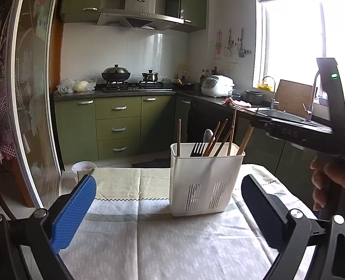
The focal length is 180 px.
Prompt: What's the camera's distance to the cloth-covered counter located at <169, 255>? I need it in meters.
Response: Around 0.275m

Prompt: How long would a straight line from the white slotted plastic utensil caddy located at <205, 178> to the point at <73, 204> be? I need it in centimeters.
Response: Around 28.1cm

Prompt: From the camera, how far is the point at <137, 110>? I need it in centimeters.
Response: Around 174.9cm

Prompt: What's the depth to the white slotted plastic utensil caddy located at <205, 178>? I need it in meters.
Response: Around 0.333m

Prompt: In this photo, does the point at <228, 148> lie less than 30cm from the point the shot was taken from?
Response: No

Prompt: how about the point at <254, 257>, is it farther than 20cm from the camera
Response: Yes

